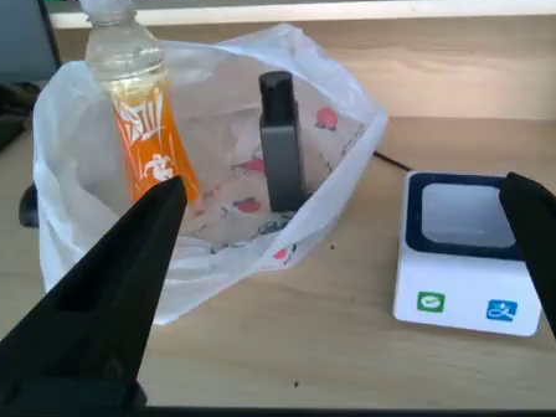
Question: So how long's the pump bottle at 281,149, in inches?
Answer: Approx. 5.6 in.

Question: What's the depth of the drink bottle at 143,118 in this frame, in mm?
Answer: Approx. 362 mm.

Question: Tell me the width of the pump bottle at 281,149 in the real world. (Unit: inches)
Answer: Approx. 1.5 in.

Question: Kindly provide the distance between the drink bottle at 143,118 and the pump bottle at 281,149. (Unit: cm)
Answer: Approx. 12.7 cm.

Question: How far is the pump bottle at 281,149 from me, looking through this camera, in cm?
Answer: Approx. 39.6 cm.

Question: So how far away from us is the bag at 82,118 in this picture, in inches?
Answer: Approx. 15.4 in.

